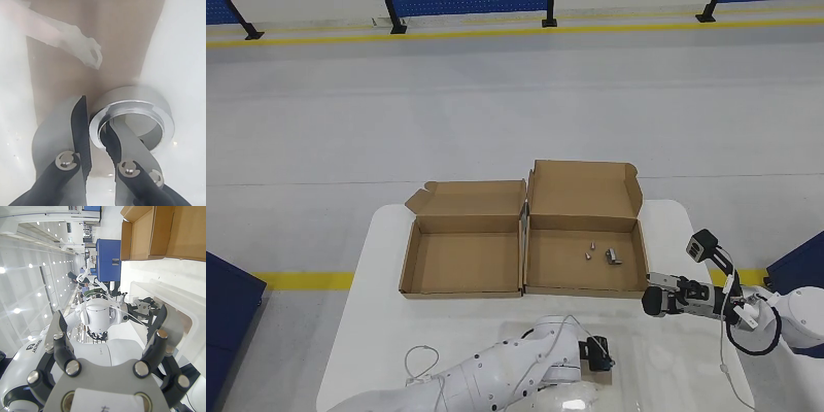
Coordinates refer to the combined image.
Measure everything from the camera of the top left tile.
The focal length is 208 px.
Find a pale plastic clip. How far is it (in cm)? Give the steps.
Pixel: (62, 35)
Edges: (45, 43), (56, 20)
Apparent size = sqrt((56 - 45)**2 + (43 - 20)**2) = 25 px
True size ~ 1.3 cm
Distance from the camera = focal length * true size / apparent size = 208 * 1.3 / 25 = 10.8 cm
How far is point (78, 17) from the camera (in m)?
0.096
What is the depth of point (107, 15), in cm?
9.4
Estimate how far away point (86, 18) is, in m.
0.096
